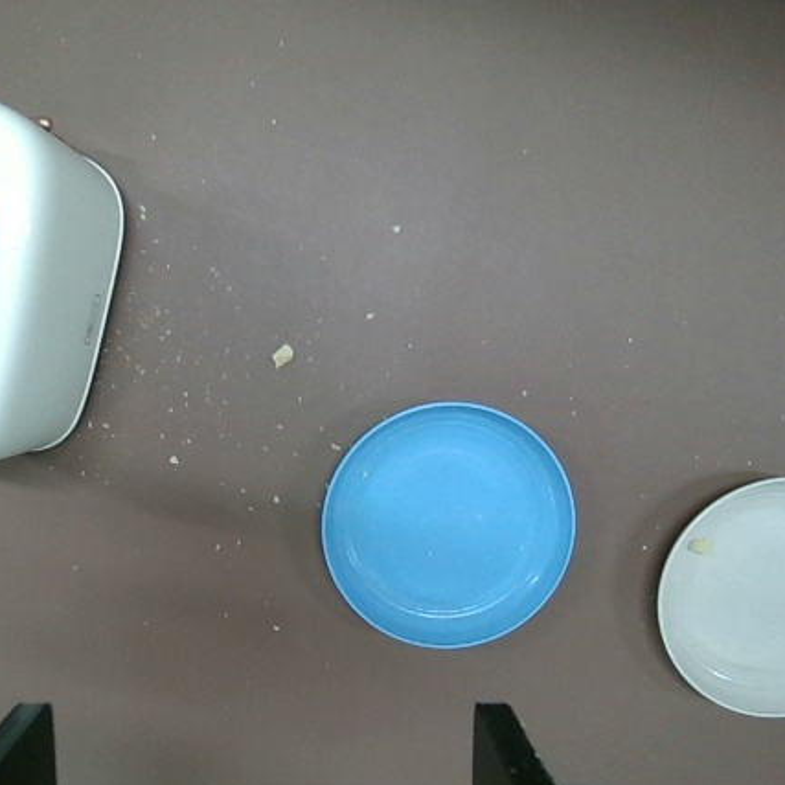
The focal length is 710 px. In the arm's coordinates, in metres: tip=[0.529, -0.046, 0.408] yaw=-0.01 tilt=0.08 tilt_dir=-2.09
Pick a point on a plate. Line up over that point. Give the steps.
Plate: at (449, 504)
Going straight down, the gripper lands at: (319, 443)
Gap right in the picture ~ 0.104 m
Gap up in the picture ~ -0.051 m
Picture right, in the arm's axes = (cos(yaw), sin(yaw)) = (cos(-0.01), sin(-0.01)) = (1.000, -0.010)
Picture up, in the arm's axes = (-sin(yaw), cos(yaw)) = (0.010, 1.000)
Move = gap right * picture right + gap up * picture up = 0.104 * (1.000, -0.010) + (-0.051) * (0.010, 1.000) = (0.103, -0.052) m
Goal = tip + move = (0.529, -0.046) + (0.103, -0.052) = (0.632, -0.098) m
Distance to move = sqrt(0.103**2 + (-0.052)**2) = 0.115 m
Lined up to begin with (within 0.02 m)? 0.115 >= 0.02, so no
